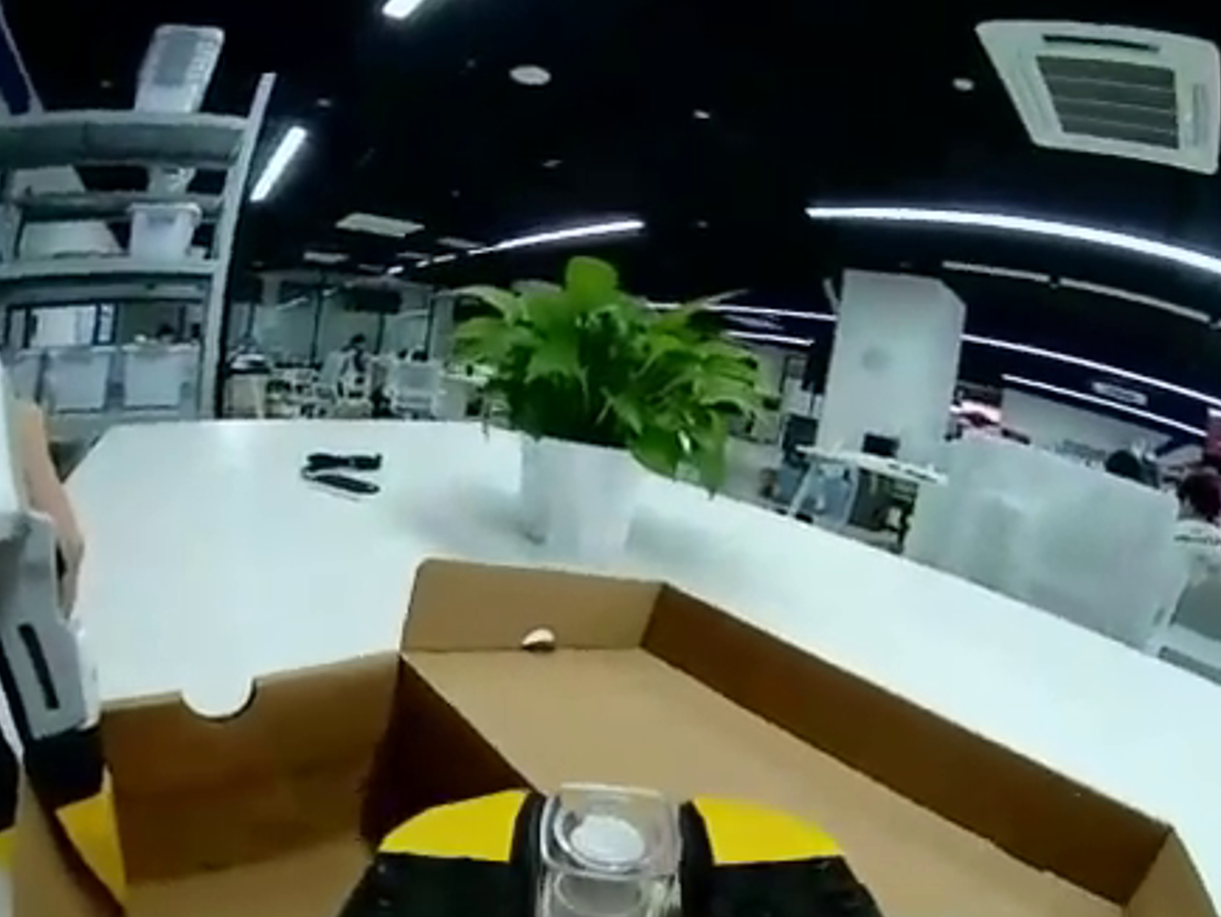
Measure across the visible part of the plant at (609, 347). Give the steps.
Actual size: about 17.8 cm
Edges: (579, 444), (626, 293)
Apparent size = sqrt((626 - 579)^2 + (444 - 293)^2) = 158 px
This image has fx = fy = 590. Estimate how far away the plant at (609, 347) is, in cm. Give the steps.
Depth = focal length * actual size / apparent size = 590 * 17.8 / 158 = 66.5 cm
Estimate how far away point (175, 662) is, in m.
0.32
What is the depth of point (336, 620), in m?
0.43
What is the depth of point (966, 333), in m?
4.45
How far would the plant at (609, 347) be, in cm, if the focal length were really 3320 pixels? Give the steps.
Depth = focal length * actual size / apparent size = 3320 * 17.8 / 158 = 374.0 cm
